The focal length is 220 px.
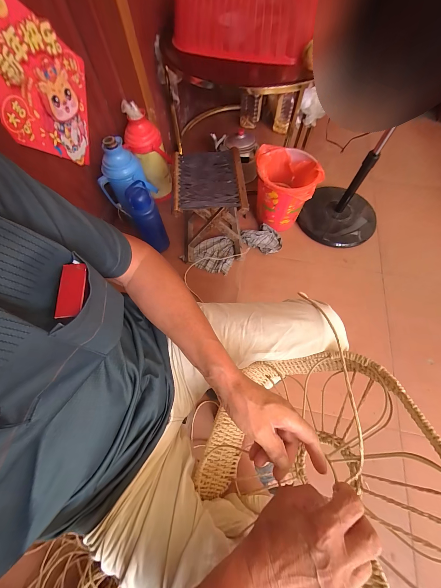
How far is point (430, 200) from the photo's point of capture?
45.69 inches

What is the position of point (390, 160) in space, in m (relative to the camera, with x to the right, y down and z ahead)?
(0.915, -0.717, 1.202)

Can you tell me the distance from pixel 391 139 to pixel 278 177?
745 mm

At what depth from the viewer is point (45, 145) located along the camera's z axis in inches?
26.42

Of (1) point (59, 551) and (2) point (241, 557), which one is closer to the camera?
(2) point (241, 557)

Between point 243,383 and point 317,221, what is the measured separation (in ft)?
3.447

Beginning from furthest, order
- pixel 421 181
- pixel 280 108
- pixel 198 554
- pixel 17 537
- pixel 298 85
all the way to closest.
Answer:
pixel 280 108 > pixel 421 181 > pixel 298 85 > pixel 198 554 > pixel 17 537

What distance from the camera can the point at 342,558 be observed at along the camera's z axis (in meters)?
0.223

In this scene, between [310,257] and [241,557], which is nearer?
[241,557]

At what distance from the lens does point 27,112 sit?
0.603 meters

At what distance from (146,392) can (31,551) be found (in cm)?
73.7

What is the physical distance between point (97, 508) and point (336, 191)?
1.341 metres

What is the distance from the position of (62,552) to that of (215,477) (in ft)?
1.887

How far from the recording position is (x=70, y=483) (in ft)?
0.835

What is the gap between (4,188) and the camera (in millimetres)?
187

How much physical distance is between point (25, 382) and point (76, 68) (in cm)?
97.6

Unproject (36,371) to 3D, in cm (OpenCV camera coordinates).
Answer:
(-16.0, 6.8, 19.5)

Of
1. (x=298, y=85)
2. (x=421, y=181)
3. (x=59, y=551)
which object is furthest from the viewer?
(x=421, y=181)

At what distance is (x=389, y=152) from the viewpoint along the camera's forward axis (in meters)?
1.203

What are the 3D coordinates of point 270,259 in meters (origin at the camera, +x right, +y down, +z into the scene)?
(0.226, -0.157, 1.004)

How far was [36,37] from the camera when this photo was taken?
56.1cm

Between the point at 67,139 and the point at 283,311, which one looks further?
the point at 67,139

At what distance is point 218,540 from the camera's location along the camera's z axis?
0.304 metres
